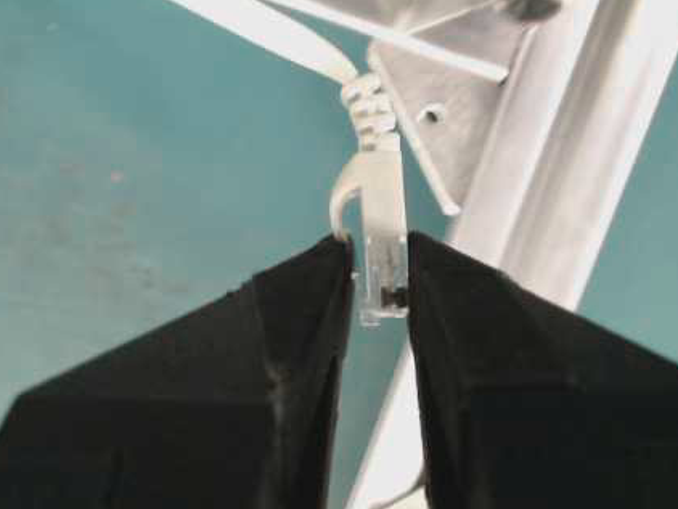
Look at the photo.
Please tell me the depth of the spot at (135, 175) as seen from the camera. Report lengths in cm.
I'd say 25.0cm.
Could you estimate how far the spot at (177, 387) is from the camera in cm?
Close to 8.6cm.
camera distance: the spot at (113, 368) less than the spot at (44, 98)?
yep
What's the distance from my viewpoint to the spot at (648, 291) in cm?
I'd estimate 24.3cm.
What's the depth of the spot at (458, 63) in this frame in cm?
About 21.1cm from the camera.
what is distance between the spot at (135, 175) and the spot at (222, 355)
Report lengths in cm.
It comes to 16.4cm.
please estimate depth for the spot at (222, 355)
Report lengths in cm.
It's about 9.4cm away.
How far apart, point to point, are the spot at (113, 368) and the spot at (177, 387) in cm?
Approximately 0.8cm.
